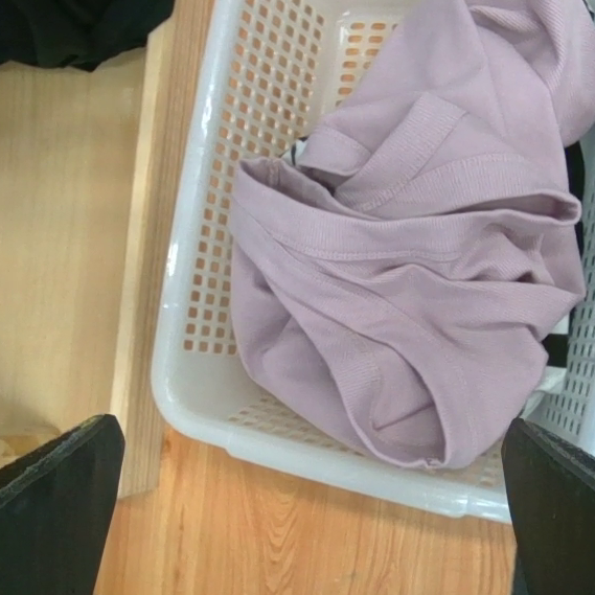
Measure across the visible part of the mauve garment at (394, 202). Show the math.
Physical span ≈ 18.2 cm
Edges: (237, 174), (573, 235)
Span in the image = sqrt((573 - 237)^2 + (235 - 174)^2) = 341 px
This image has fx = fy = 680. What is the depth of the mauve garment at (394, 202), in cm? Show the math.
Depth = focal length * physical span / span in the image = 680 * 18.2 / 341 = 36.3 cm
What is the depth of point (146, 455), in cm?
52.2
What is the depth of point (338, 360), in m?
0.36
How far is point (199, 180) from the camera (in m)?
0.42
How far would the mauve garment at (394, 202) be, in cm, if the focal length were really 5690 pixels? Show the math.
Depth = focal length * physical span / span in the image = 5690 * 18.2 / 341 = 303.7 cm
